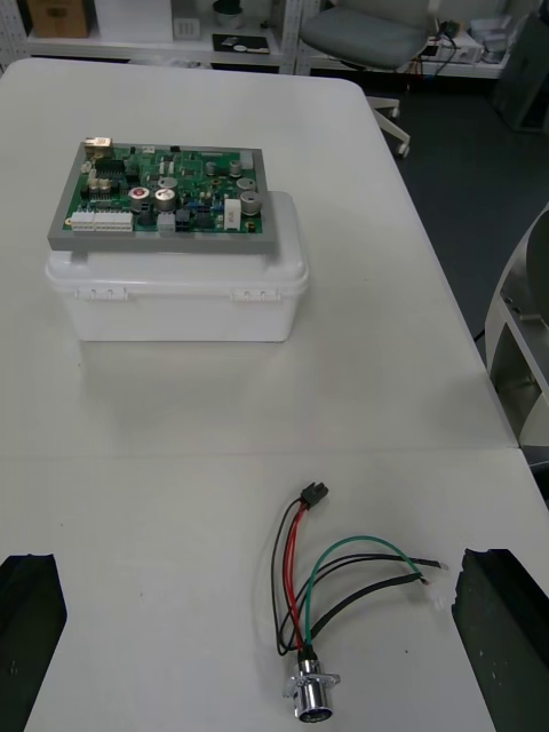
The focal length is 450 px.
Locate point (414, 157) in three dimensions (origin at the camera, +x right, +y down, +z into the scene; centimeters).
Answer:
(71.2, -102.6, 220.6)

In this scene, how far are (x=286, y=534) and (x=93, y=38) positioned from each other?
2.863m

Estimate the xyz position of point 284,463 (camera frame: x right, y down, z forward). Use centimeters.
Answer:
(1.3, 9.5, 42.9)

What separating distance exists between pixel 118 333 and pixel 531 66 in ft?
9.407

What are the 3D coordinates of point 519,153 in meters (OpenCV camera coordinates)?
(1.315, -1.113, 2.344)

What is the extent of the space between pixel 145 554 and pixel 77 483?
0.302ft

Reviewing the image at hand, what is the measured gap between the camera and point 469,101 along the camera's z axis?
271.9 centimetres

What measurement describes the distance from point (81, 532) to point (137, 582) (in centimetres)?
6.5

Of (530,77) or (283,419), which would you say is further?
(530,77)

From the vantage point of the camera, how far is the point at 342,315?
56.0 centimetres

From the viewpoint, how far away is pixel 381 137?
861 millimetres

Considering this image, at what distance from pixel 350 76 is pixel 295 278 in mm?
2765

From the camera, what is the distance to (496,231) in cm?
188.6

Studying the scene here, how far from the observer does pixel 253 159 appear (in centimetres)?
47.2

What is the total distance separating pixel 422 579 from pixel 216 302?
307mm

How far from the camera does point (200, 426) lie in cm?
44.6

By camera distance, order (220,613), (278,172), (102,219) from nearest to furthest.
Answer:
1. (220,613)
2. (102,219)
3. (278,172)

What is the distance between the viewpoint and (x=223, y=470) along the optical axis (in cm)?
42.0

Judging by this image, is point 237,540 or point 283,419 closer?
point 237,540

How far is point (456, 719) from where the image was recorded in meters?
0.317

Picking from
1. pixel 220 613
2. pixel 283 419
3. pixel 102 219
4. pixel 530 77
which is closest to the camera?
pixel 220 613

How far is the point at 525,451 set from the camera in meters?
0.464

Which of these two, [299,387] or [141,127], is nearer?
[299,387]
